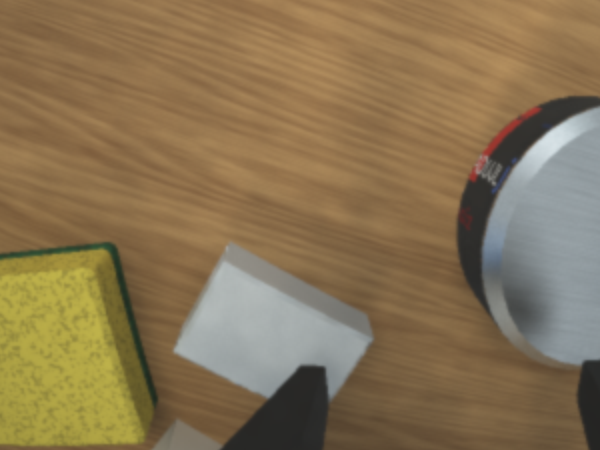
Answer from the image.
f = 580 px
Prompt: At what distance from the camera does pixel (585, 107) appear?
Response: 14.4 centimeters.

Prompt: For this image, determine the depth of the sponge seen at (17, 349).
Response: 16.5 centimeters.

Prompt: How far away does the can seen at (589, 229) sit from the point where this was shot?
Response: 14.6 centimeters.

Prompt: Can you estimate how far the sponge seen at (17, 349) is from the can seen at (589, 229)?
Response: 17.3 centimeters.

Prompt: Distance of the block seen at (271, 327) from camera < 9.6 centimeters? Return a boolean.
Response: False

Prompt: Work out how far pixel (367, 93) is from the camera's viewpoint.
Response: 16.9 centimeters.

Prompt: I need to know if pixel (385, 297) is closer than 30 centimeters to the camera. Return a boolean.
Response: True

Prompt: distance camera pixel (317, 327)
Response: 16.9 centimeters.

